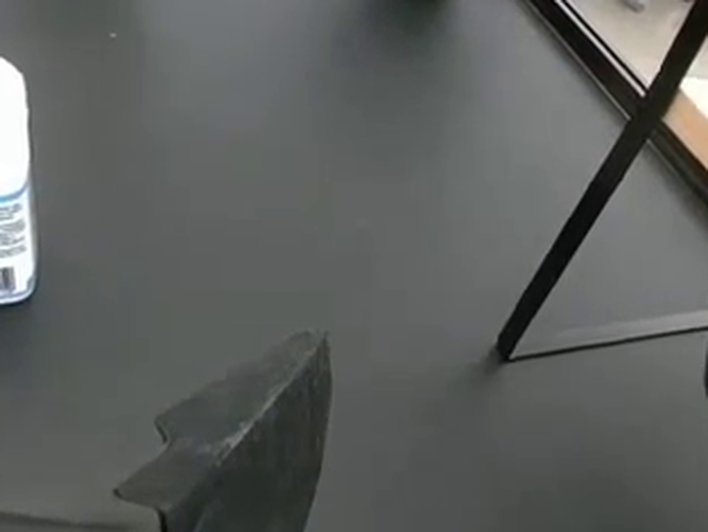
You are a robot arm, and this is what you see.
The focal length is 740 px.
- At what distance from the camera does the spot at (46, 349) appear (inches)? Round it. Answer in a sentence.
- In this image, the depth of the spot at (46, 349) is roughly 11 in.
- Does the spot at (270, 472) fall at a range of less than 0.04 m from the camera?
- nope
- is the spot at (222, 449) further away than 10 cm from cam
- nope
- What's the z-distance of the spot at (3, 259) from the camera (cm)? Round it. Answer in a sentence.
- The distance from the camera to the spot at (3, 259) is 27 cm.
